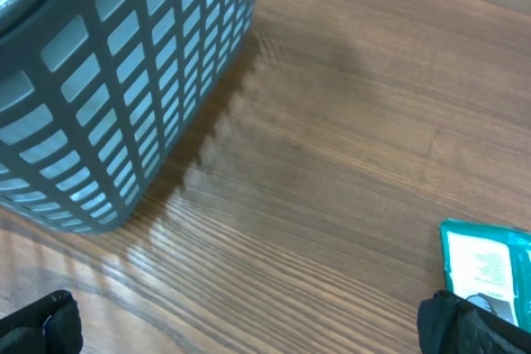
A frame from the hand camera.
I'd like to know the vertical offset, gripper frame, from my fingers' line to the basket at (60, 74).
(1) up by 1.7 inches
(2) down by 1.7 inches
(1) up by 1.7 inches

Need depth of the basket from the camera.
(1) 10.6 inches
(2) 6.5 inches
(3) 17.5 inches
(2) 6.5 inches

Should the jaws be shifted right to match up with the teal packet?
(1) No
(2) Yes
(2) Yes

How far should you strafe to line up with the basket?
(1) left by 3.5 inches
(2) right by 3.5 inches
(1) left by 3.5 inches

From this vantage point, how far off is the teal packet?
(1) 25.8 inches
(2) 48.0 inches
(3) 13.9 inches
(3) 13.9 inches

